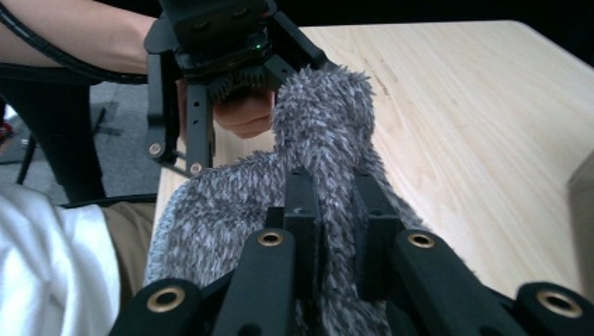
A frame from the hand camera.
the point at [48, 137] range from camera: 37.7 centimetres
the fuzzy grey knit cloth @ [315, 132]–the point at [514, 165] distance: 30.5 centimetres
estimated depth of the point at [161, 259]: 9.0 centimetres
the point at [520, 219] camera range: 26.7 centimetres
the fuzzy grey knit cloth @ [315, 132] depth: 9.7 centimetres
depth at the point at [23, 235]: 26.2 centimetres
